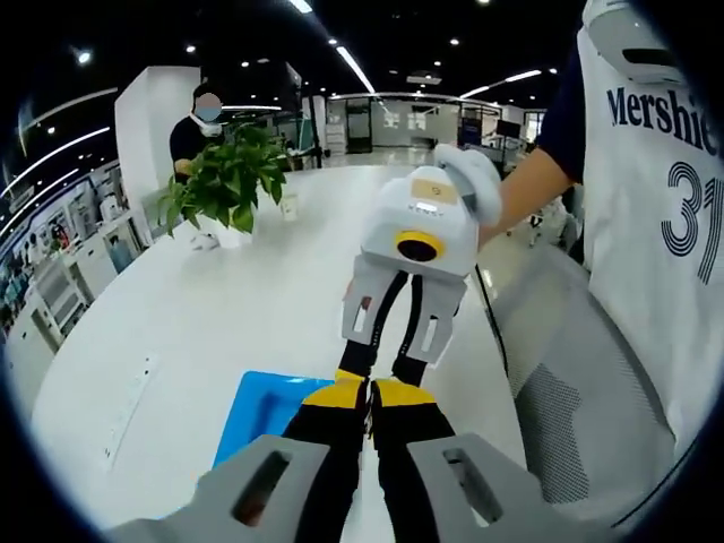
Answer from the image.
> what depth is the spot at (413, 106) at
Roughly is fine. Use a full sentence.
The distance from the camera to the spot at (413, 106) is 4919 mm.
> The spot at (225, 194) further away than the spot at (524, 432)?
yes
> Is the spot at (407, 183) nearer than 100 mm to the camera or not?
no
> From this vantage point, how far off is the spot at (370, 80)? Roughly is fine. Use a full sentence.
From the lens, the spot at (370, 80) is about 4382 mm away.
